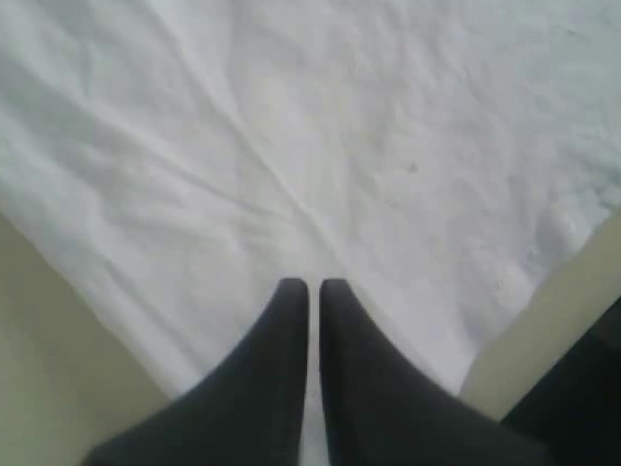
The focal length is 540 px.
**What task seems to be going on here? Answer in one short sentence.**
The gripper seems to be handling or about to handle a piece of cloth.

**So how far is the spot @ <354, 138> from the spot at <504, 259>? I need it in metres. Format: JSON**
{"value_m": 0.105}

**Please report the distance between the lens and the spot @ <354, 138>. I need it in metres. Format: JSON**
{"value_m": 0.257}

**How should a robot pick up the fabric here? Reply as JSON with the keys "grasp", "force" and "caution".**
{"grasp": "pinch a fold or an edge between the fingers", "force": "gentle but firm enough not to slip", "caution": "lift slowly and avoid snagging or pressing hard into the surface below"}

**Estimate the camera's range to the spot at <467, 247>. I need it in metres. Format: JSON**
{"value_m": 0.280}

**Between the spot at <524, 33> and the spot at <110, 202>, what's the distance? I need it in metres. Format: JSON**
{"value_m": 0.229}

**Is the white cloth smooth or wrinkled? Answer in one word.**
Wrinkled

